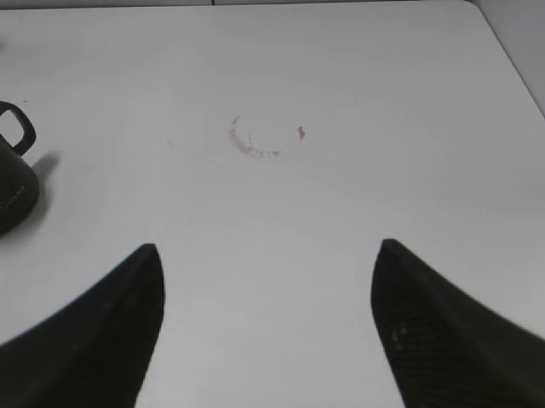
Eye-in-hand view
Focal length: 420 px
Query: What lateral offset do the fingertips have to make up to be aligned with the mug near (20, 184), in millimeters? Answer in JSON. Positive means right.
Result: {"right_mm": -217}
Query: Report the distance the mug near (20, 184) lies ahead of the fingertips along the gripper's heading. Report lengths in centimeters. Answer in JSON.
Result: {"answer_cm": 24.7}
